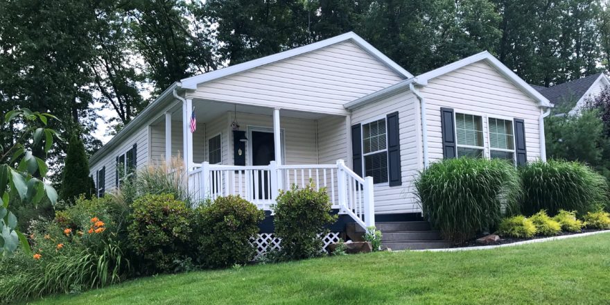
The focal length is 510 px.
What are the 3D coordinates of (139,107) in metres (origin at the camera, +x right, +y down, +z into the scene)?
(-8.92, -2.45, 27.47)

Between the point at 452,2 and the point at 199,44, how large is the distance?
12.2 metres

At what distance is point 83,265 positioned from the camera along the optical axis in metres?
6.49

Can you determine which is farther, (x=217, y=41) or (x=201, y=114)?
(x=217, y=41)

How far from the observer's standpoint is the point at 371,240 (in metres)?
7.68

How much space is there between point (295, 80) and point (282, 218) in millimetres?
4447

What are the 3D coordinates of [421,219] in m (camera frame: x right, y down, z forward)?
(2.12, 1.22, 9.25)

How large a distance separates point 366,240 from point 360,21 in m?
18.0

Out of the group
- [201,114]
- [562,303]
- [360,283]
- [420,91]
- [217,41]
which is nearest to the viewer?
[562,303]

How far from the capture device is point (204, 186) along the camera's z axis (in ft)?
27.0

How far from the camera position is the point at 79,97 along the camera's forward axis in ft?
77.4

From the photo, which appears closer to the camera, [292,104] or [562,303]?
[562,303]

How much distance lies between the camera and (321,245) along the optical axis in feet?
24.3

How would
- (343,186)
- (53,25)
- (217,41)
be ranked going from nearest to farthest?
(343,186) → (53,25) → (217,41)

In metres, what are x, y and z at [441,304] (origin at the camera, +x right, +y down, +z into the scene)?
(1.14, 1.28, 4.27)

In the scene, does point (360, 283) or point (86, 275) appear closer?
point (360, 283)

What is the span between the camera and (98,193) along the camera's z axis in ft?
62.3

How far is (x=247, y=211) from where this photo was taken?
718 centimetres

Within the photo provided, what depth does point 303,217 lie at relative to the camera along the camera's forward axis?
23.8 ft

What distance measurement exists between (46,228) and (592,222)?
9.42m

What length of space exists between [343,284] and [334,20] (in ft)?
69.2

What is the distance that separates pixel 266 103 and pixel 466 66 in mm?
4214

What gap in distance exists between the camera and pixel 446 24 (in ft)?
75.7
